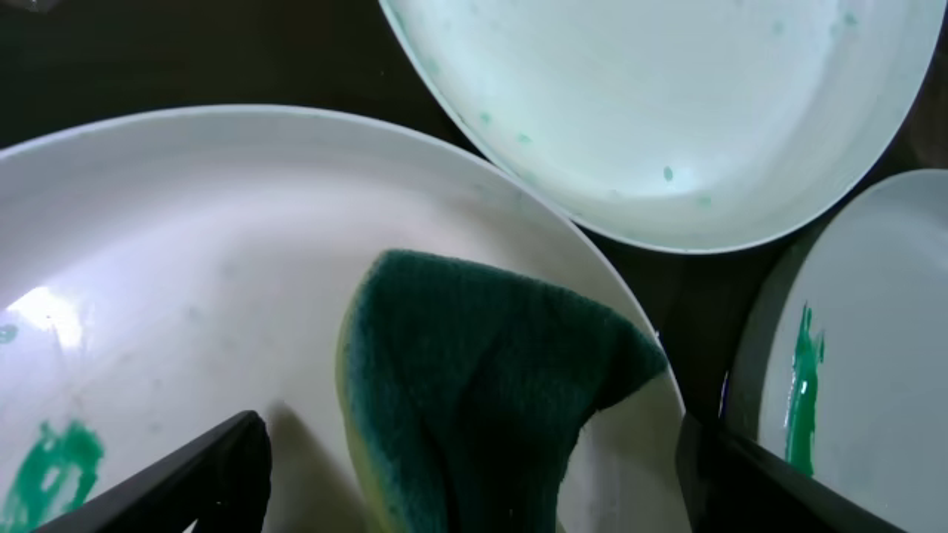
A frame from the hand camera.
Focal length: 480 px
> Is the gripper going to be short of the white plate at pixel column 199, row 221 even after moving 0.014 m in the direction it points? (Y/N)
Y
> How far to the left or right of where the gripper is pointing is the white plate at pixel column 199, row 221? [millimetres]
58 mm left, more or less.
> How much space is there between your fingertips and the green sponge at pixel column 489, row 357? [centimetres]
It measures 2.1 cm.
